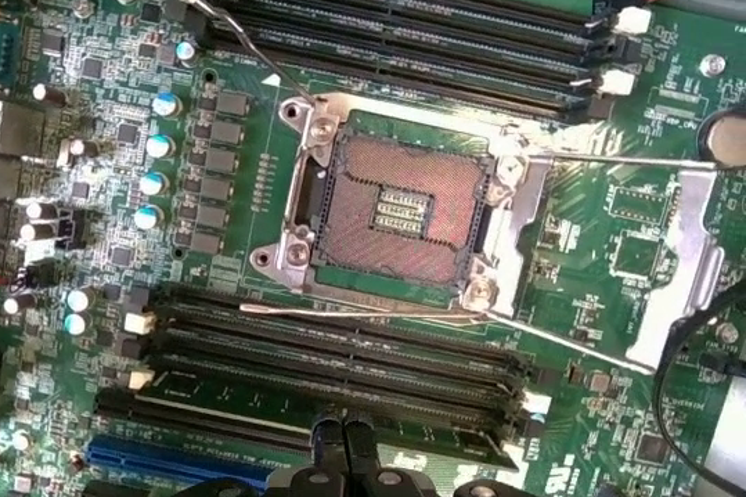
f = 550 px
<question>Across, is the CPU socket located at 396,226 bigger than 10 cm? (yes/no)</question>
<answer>No.</answer>
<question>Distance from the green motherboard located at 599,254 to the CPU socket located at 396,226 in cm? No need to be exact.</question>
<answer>The distance is about 8 cm.</answer>
